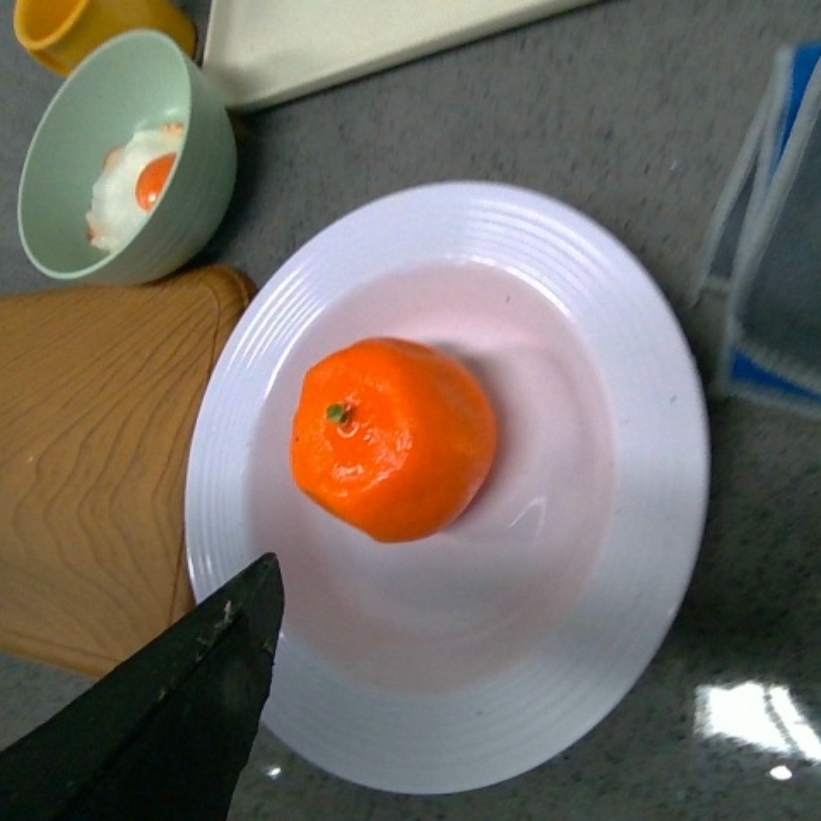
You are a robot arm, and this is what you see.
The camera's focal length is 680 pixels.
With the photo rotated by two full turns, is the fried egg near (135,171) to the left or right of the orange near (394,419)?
left

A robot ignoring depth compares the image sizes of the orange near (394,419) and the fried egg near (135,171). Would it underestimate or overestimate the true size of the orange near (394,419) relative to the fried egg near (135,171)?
overestimate

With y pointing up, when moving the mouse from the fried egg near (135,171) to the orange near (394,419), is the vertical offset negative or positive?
negative

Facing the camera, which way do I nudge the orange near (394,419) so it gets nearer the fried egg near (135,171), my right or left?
right

